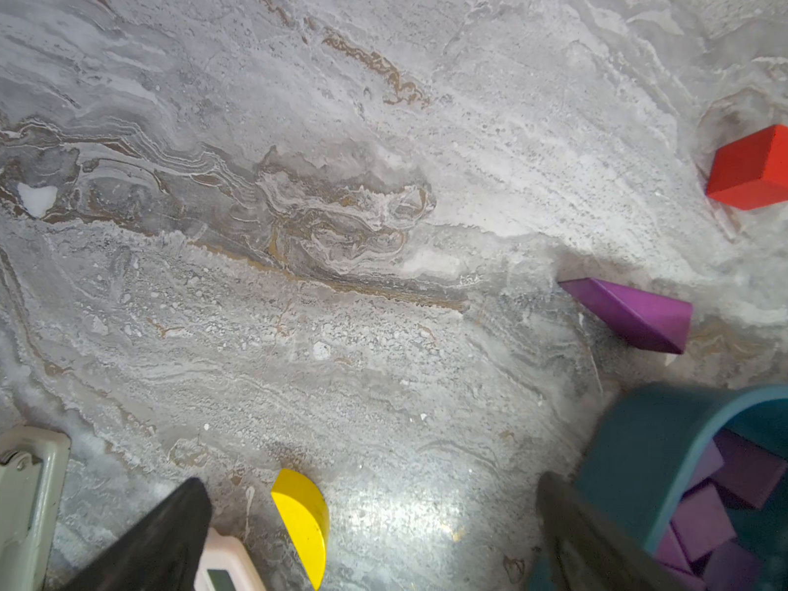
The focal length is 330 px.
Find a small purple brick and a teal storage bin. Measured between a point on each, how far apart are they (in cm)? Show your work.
Small purple brick: pixel (752, 471), depth ≈ 17.6 cm
Teal storage bin: pixel (657, 429), depth ≈ 15.5 cm
Offset in the image plane ≈ 7.5 cm
Depth offset = 17.6 − 15.5 = 2.1 cm
Straight-line distance = √(offset in the image plane² + depth offset²) = √(7.5² + 2.1²) = 7.8 cm
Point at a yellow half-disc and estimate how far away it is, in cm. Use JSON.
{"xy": [296, 495], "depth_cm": 17.0}
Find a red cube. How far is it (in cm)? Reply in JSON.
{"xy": [766, 167], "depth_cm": 17.5}
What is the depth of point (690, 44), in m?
0.205
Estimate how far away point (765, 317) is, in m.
0.206
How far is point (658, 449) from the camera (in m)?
0.149
